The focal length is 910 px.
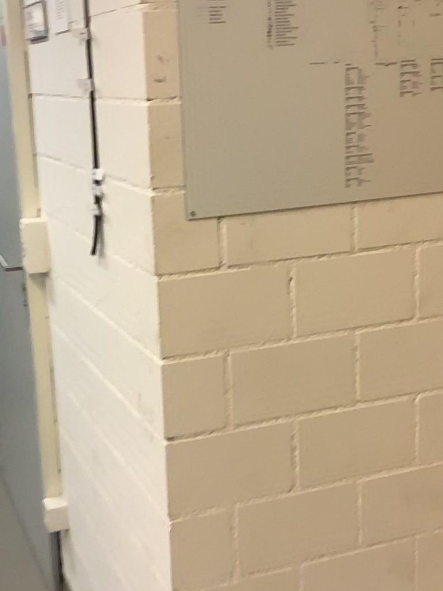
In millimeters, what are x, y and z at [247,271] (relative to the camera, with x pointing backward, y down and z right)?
(-1603, -43, 46)

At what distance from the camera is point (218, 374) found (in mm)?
1620

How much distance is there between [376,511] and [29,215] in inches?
43.3

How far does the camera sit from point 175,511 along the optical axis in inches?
64.4

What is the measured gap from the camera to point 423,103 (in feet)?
5.52

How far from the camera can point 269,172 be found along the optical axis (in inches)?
62.1

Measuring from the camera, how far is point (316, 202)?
5.35ft

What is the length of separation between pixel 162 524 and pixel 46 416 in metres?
0.92

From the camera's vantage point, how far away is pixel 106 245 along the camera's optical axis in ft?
5.70

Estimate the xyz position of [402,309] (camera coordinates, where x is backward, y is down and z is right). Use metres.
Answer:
(-1.76, 0.03, 0.34)

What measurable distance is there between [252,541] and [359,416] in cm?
31

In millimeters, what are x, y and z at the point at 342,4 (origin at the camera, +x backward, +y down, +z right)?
(-1561, -497, 207)

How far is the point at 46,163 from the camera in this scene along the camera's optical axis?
2.12 meters

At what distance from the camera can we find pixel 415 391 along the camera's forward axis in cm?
181

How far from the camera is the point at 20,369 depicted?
259 centimetres
